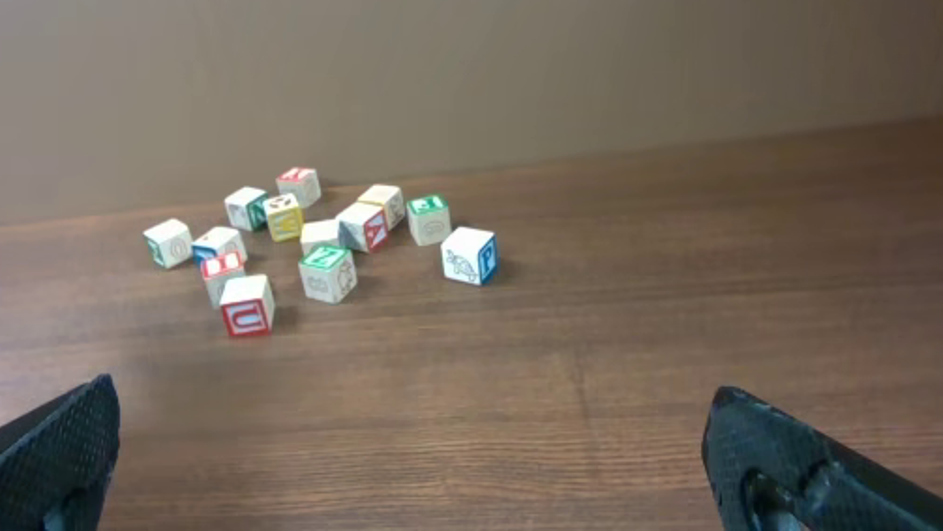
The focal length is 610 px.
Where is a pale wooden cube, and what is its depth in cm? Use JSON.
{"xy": [329, 267], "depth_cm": 44.5}
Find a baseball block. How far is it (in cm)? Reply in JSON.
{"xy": [250, 306], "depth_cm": 42.3}
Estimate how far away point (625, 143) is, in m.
0.625
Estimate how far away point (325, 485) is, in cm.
30.8
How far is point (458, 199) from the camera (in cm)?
58.1
